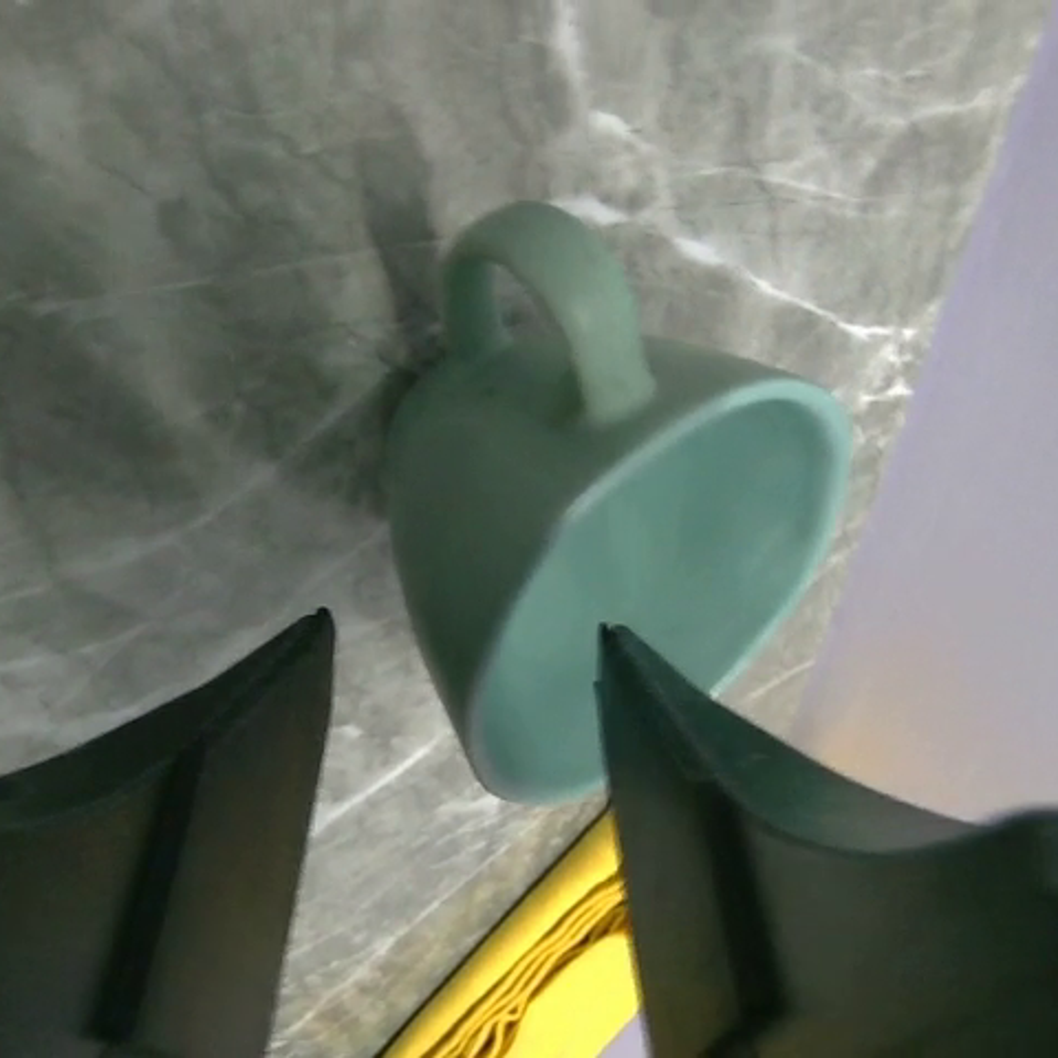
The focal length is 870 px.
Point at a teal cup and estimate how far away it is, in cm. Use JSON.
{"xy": [596, 474], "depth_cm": 10.9}
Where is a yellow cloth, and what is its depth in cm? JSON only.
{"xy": [547, 990], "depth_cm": 40.1}
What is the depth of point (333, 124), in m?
0.123
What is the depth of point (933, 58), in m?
0.199
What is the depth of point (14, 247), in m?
0.108
